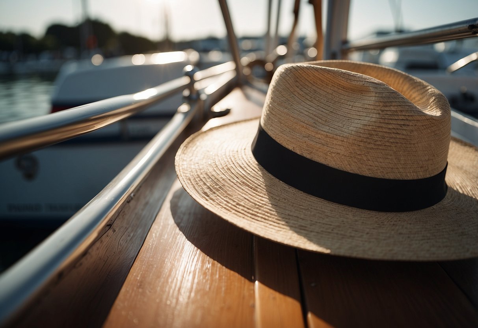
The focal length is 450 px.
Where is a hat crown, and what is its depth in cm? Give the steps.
Pixel: (359, 118)
Edge pixels: (266, 96), (448, 139)
Apparent span = sqrt((448 - 266)^2 + (139 - 96)^2) = 187 px
True span ≈ 17.5 cm
Depth = focal length * true span / apparent span = 450 * 17.5 / 187 = 42.1 cm
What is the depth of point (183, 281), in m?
0.382
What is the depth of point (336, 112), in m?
0.431
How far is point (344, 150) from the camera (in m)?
0.408
